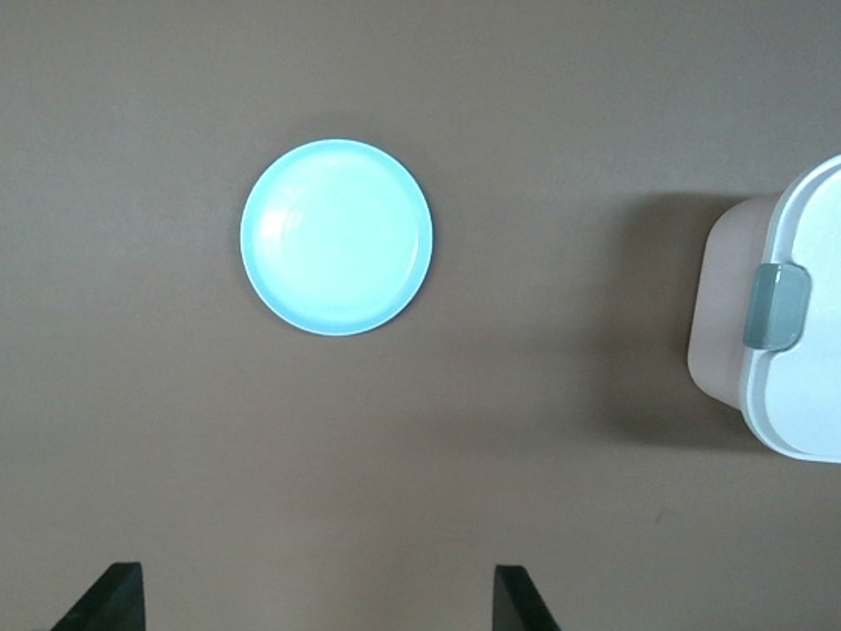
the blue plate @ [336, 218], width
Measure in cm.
Roughly 18.4 cm
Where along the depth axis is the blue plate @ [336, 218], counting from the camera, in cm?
Roughly 57.9 cm
